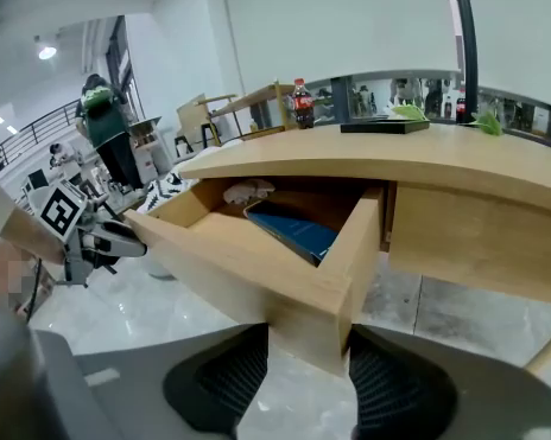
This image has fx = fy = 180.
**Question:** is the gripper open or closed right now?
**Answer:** it's open

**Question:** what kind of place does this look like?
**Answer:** a bright indoor workspace or lab

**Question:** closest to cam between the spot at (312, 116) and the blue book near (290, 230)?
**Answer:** The blue book near (290, 230).

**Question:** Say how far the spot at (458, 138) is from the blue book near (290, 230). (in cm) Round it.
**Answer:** Approx. 25 centimeters.

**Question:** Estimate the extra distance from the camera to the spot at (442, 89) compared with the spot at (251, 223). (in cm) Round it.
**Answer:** Approx. 49 centimeters.

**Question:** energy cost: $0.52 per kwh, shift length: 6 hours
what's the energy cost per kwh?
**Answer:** the energy cost is $0.52 per kwh.

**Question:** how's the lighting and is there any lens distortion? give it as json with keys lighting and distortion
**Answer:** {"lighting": "bright", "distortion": "wide-angle, curved edges"}

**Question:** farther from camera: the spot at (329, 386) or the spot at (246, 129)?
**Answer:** The spot at (246, 129).

